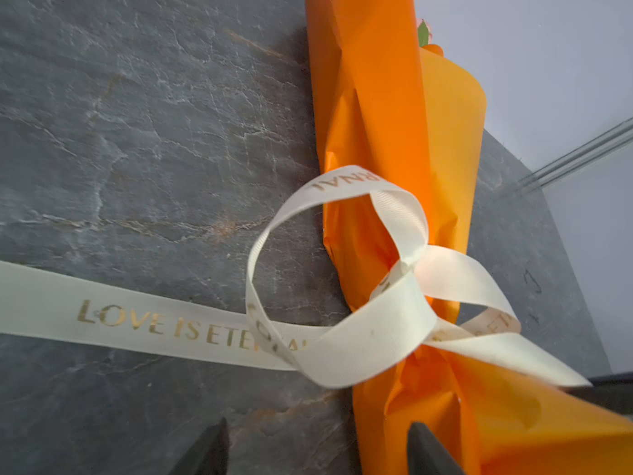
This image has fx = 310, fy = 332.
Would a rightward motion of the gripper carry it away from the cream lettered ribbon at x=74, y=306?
Yes.
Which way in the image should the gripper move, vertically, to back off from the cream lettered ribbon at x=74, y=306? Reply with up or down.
Down.
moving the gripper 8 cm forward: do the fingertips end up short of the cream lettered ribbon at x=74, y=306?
No.
